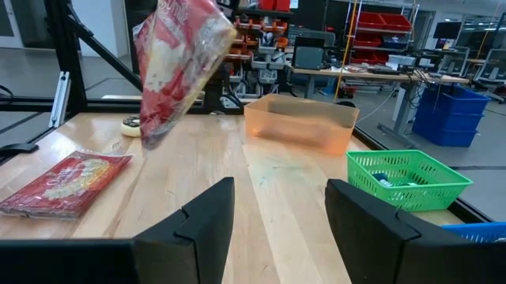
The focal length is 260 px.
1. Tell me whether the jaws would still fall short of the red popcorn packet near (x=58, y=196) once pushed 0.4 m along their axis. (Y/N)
N.
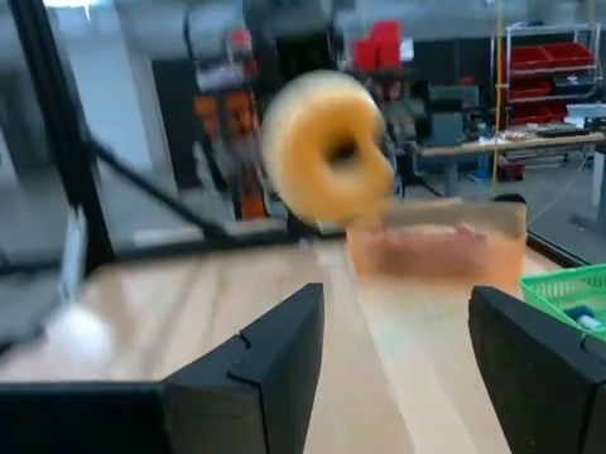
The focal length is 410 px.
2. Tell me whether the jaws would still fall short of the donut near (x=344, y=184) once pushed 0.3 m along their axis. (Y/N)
N.
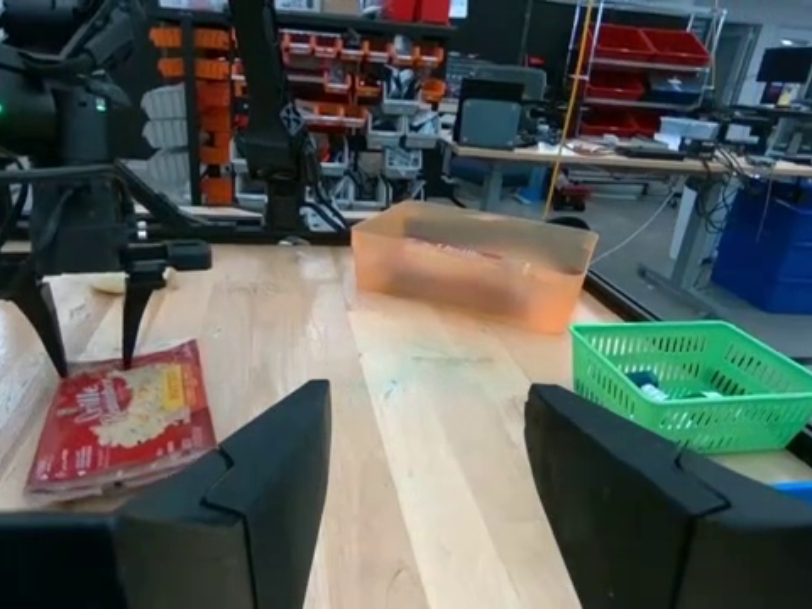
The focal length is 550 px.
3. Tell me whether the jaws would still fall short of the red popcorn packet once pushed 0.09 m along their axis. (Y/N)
Y.
